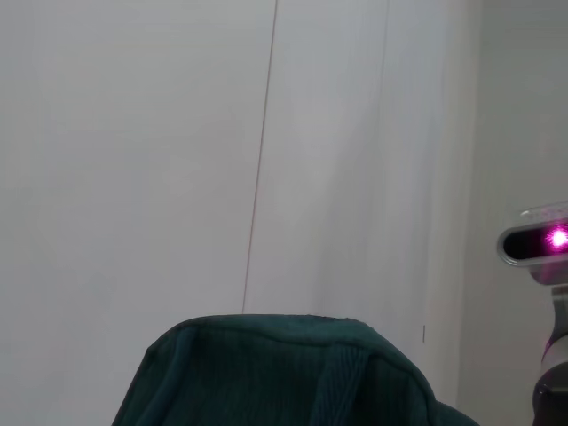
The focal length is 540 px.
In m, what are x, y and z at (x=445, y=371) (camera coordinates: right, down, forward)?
(0.409, 0.384, 1.339)

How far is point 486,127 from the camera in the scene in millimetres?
1530

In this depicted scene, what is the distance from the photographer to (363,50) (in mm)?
921

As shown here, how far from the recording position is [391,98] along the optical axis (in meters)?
1.027

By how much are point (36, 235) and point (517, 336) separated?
1.274m

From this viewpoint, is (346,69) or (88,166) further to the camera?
(346,69)

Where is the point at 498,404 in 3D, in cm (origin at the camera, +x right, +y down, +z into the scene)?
(55.5, 47.8, 137.9)

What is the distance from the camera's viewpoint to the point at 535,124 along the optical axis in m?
1.464

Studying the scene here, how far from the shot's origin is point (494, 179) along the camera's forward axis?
149.0 centimetres

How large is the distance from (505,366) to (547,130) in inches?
24.69

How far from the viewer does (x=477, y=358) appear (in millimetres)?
1423

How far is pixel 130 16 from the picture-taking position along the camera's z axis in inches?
19.98

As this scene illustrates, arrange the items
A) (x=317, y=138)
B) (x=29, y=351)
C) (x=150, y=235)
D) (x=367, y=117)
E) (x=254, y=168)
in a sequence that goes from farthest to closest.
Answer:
(x=367, y=117)
(x=317, y=138)
(x=254, y=168)
(x=150, y=235)
(x=29, y=351)

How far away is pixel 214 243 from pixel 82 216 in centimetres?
17.6

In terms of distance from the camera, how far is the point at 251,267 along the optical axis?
2.199ft

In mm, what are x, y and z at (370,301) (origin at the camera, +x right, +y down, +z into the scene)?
(164, 153, 962)

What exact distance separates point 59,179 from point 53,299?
0.099 meters

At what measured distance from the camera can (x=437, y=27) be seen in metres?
1.244

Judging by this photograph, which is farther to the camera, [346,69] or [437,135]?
[437,135]

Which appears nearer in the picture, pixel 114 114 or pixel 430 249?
pixel 114 114

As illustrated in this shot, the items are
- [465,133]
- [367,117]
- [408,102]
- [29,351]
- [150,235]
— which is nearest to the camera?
[29,351]

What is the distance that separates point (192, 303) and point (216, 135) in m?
0.190

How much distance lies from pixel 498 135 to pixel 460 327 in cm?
53.7
